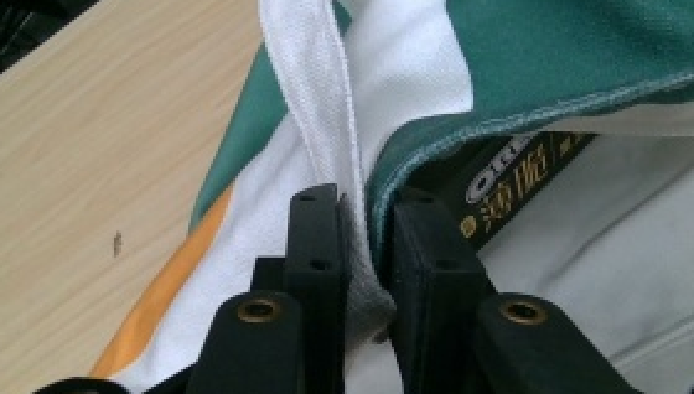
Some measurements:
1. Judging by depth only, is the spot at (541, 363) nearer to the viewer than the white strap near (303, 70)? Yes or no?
yes
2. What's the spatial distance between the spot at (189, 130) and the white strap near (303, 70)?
23.5 centimeters or so.
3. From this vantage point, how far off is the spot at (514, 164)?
The depth is 20.8 centimeters.
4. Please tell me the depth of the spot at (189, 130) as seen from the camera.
Approximately 32.7 centimeters.
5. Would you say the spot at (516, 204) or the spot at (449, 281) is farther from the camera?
the spot at (516, 204)
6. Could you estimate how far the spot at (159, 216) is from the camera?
Close to 30.1 centimeters.
